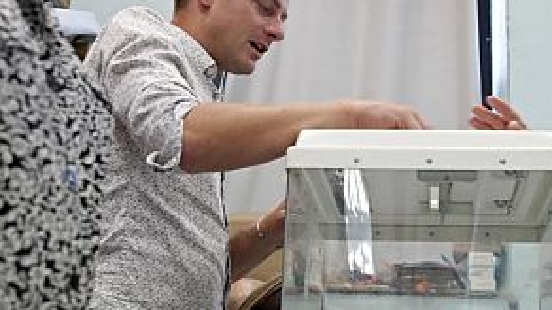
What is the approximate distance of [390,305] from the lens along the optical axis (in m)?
1.10

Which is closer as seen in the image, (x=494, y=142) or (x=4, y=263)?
(x=4, y=263)

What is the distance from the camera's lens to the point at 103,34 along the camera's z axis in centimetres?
120

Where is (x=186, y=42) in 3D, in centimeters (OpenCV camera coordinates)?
(-13, -16, 124)

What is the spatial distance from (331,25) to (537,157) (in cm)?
189

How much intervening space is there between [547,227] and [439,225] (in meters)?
0.14

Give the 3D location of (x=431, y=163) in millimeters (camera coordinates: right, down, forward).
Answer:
(179, 10, 973)

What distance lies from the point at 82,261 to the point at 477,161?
1.54 ft

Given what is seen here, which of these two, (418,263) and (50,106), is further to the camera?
(418,263)

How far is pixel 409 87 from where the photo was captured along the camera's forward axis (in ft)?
8.78

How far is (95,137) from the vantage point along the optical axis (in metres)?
0.74

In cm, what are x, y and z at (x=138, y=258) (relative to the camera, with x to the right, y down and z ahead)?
(-17, 13, 111)

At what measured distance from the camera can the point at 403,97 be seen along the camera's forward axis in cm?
266

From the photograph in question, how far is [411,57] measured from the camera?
8.92ft

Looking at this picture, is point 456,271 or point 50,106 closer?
point 50,106

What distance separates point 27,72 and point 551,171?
0.59 m

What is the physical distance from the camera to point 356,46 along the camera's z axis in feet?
8.97

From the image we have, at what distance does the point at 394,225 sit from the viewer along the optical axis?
1117 millimetres

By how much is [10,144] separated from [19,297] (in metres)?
0.10

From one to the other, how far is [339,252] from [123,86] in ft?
1.13

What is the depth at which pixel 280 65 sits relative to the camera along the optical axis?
2747 millimetres
